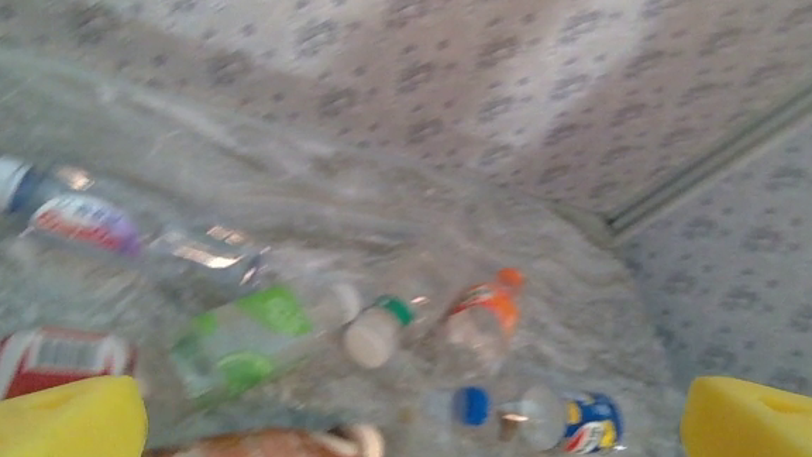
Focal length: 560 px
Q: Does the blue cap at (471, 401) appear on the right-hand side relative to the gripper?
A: yes
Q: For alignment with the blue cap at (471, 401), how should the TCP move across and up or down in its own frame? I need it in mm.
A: 50 millimetres right, then 271 millimetres down
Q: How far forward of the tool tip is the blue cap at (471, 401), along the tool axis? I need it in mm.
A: ~269 millimetres
